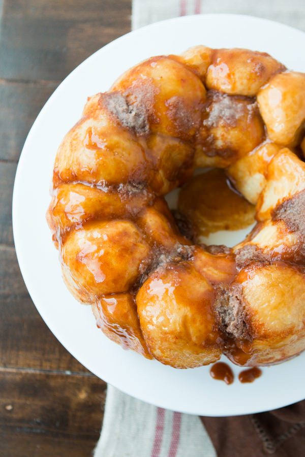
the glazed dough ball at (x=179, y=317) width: 53 mm.
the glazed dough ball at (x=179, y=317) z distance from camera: 470 mm.
